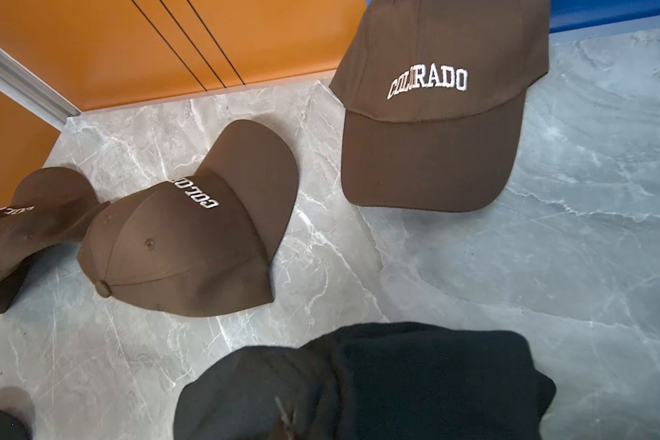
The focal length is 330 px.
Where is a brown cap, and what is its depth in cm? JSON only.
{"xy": [445, 59], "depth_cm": 26.4}
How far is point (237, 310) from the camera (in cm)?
30.9
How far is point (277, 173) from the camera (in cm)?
35.6
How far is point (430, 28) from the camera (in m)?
0.261
